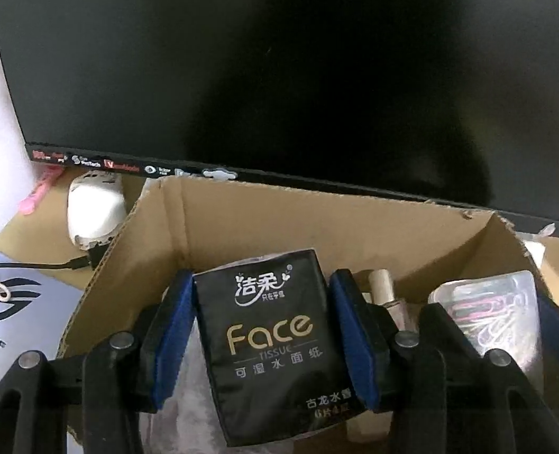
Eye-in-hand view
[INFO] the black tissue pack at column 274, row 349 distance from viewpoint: 0.10 metres
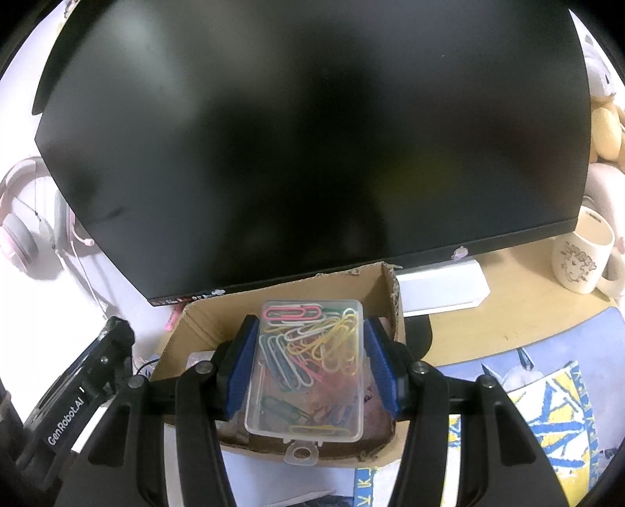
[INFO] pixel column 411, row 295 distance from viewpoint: 0.24 metres
